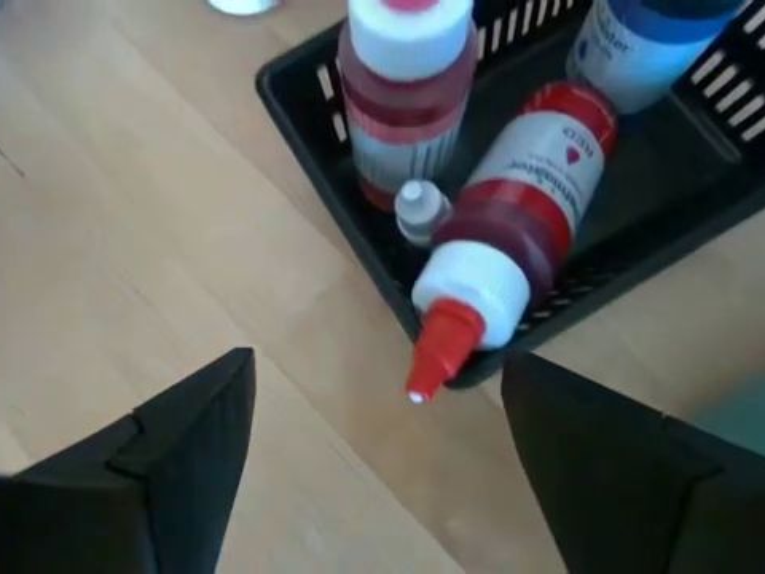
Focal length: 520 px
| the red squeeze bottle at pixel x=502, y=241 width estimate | 3 cm |
